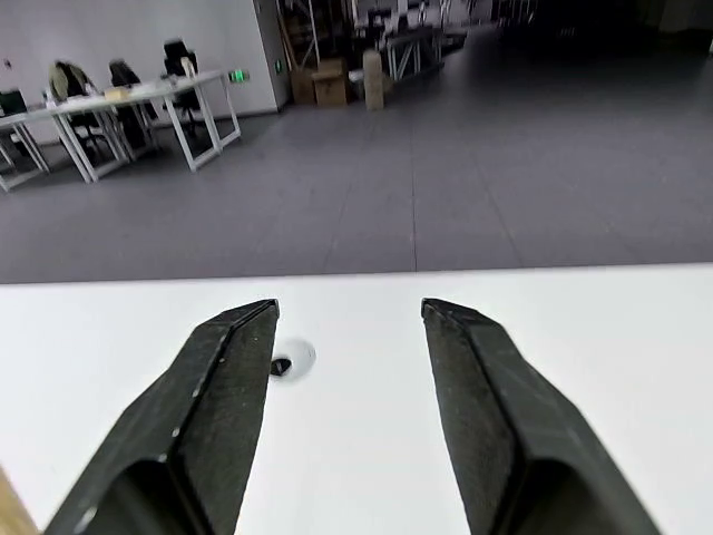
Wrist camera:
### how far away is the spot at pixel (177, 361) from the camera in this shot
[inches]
About 2.6 in.

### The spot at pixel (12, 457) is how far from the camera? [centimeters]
About 29.5 cm.

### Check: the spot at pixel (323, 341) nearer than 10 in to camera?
Nope.

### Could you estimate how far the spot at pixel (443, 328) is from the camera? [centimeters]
About 8.0 cm.

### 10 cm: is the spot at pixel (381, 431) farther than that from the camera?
Yep.

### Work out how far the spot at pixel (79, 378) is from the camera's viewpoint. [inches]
About 14.3 in.

